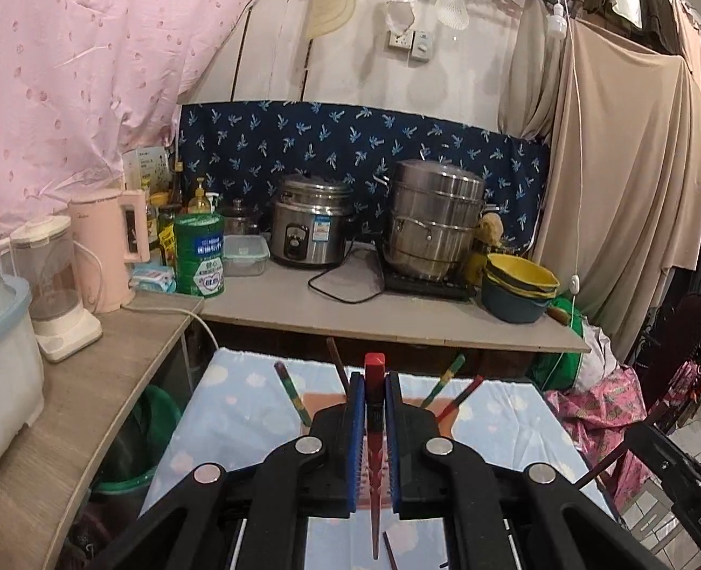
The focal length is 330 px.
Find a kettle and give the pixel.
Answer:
(110, 247)

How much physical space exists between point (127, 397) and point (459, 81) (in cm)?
143.2

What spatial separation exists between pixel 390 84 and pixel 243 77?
578mm

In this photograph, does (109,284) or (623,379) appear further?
(623,379)

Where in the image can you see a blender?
(50, 279)

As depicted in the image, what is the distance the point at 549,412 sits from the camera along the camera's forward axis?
1.811 ft

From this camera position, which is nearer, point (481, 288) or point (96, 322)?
point (96, 322)

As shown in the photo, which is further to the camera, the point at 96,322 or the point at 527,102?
the point at 527,102

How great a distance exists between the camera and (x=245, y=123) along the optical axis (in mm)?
1065

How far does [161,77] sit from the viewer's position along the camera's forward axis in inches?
30.88

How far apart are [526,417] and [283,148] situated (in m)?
1.11

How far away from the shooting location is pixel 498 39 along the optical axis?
101.3cm

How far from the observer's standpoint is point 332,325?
2.378ft

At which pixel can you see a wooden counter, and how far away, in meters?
[104, 376], 0.413 meters

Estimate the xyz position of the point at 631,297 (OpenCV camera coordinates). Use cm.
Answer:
(115.8, 4.2, 100.7)

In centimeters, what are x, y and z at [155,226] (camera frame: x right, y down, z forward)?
(-59.2, -17.7, 86.8)

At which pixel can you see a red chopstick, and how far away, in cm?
(375, 376), 10.8 cm

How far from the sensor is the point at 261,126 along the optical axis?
3.515 ft

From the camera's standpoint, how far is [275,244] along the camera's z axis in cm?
97.7

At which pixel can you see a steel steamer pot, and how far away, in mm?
[438, 220], 847 mm

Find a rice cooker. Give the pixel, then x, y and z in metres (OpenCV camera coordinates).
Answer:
(309, 225), at (-0.117, -0.168, 0.927)

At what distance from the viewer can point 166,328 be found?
1.861 feet

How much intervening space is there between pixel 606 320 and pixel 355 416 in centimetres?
153.4
